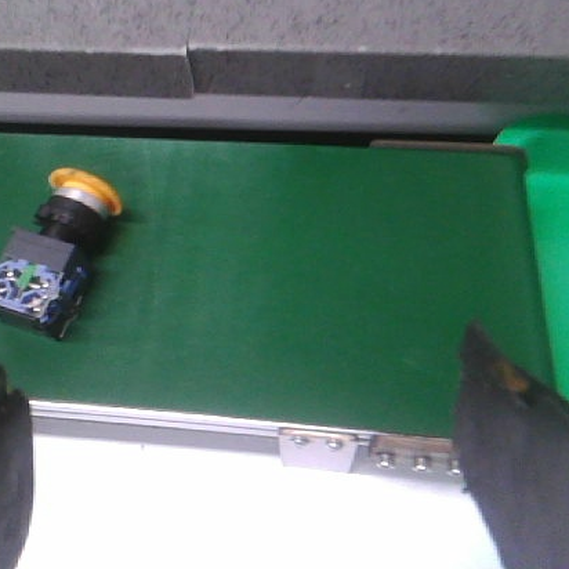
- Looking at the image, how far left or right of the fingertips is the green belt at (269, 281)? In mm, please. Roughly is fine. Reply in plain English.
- Should be 18 millimeters right.
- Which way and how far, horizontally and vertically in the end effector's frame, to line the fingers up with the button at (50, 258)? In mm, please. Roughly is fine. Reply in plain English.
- Move 80 millimeters left and 49 millimeters down.
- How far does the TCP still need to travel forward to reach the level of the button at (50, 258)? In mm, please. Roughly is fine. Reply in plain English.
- Close to 174 millimeters.
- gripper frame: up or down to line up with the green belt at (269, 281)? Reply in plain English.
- Go down.
